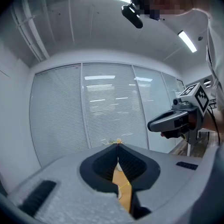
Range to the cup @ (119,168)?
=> 0.497 m
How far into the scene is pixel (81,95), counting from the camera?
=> 0.995 m
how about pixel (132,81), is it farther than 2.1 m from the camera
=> no
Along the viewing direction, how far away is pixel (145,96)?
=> 1.253 m
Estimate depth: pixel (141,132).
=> 1.127 m
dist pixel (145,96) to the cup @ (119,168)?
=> 1.305 m
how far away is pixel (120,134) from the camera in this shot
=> 1.047 m
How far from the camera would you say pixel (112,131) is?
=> 1.028 m
